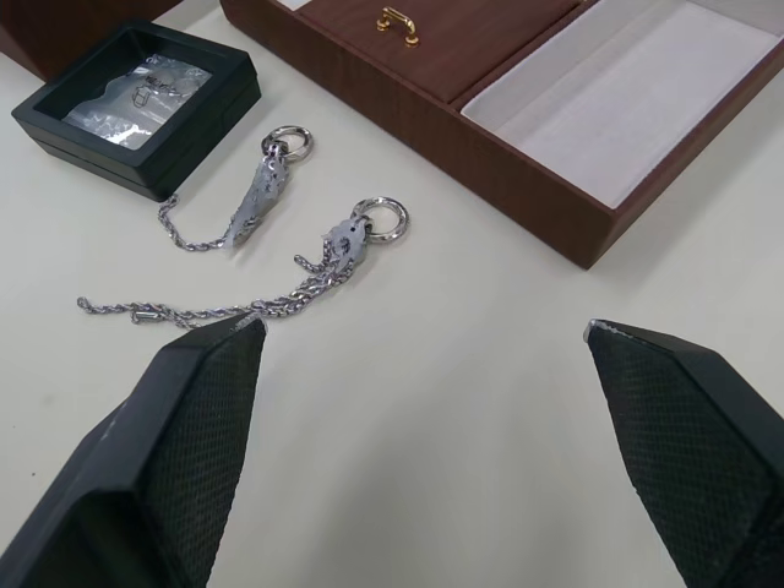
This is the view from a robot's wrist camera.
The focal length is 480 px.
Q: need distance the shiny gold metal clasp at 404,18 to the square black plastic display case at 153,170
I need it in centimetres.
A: 10.9 centimetres
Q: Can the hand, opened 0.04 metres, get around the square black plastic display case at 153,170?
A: no
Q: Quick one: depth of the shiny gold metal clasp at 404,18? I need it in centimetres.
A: 17.7 centimetres
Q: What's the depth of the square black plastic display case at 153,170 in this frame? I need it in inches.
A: 6.9 inches
